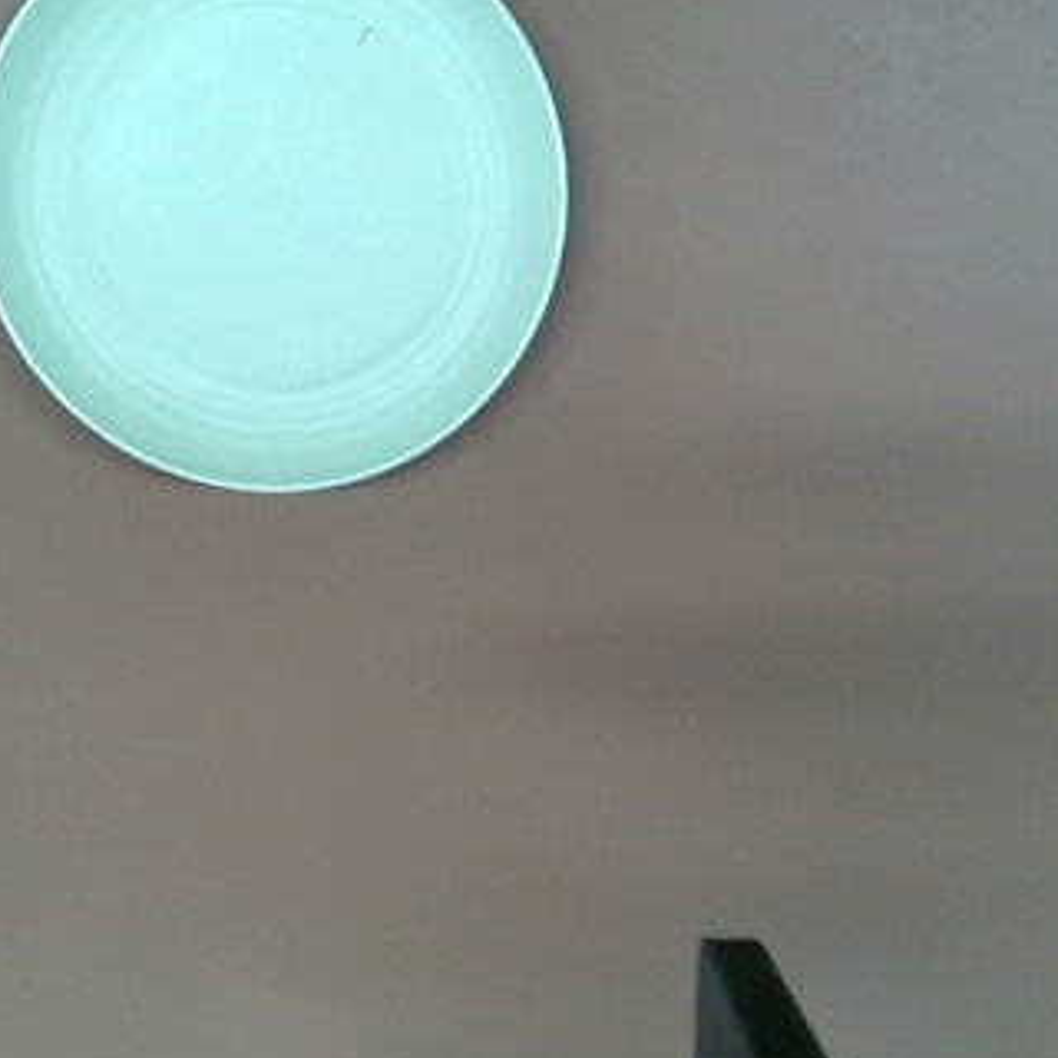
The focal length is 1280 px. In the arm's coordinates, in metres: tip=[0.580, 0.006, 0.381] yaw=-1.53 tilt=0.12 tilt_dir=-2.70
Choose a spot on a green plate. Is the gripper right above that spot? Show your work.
Green plate: pixel (269, 183)
Spot straight below the gripper: (340, 445)
Error right in the picture ≈ -0.025 m
Error up in the picture ≈ 0.105 m
Picture right, in the arm's axes = (cos(yaw), sin(yaw)) = (cos(-1.53), sin(-1.53)) = (0.041, -0.999)
Picture up, in the arm's axes = (-sin(yaw), cos(yaw)) = (0.999, 0.041)
Move = error right · picture right + error up · picture up = -0.025 · (0.041, -0.999) + 0.105 · (0.999, 0.041) = (0.104, 0.029) m
Goal = tip + move = (0.580, 0.006) + (0.104, 0.029) = (0.684, 0.035) m
Length of the move = √(0.104² + 0.029²) = 0.108 m
Lined up (within 0.02 m)? 0.108 ≥ 0.02, so no
